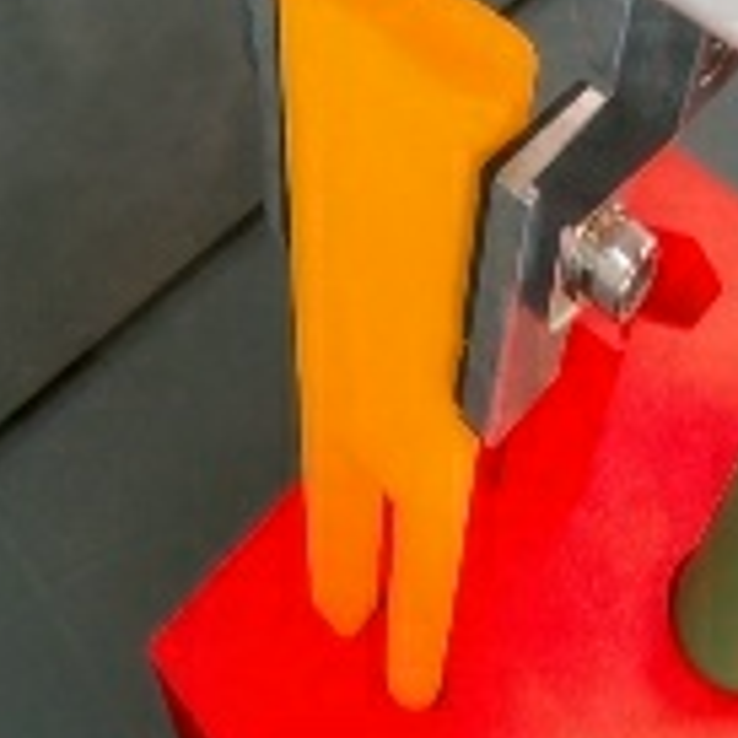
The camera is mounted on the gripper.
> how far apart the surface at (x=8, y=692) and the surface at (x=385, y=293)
0.196m
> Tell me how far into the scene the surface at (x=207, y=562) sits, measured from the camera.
0.290m
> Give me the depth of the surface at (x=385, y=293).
0.138m
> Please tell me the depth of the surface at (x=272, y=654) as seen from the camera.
0.222m
